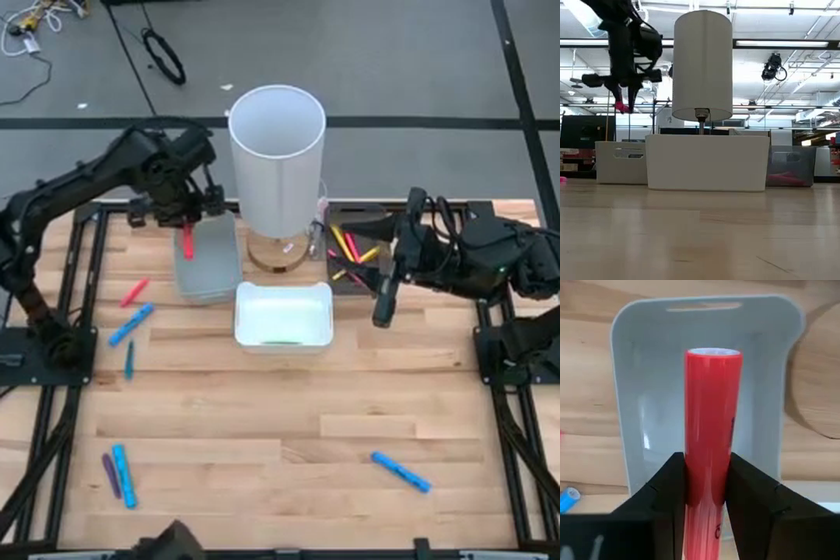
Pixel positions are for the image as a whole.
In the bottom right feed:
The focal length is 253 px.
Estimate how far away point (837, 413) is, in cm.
25.4
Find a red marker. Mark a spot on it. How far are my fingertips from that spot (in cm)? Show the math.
Where the fingertips would meet: at (706, 466), depth ≈ 11.0 cm
Red marker: at (713, 428), depth ≈ 7.9 cm
Ahead = object depth - fingertip depth = 7.9 - 11.0 = -3.1 cm
Right of the fingertips ≈ -0.1 cm
Down from the fingertips ≈ -1.7 cm
Distance = √(ahead² + right² + down²) = √((-3.1)² + (-0.1)² + (-1.7)²) = 3.5 cm
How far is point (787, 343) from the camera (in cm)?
22.8
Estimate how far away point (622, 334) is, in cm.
20.0
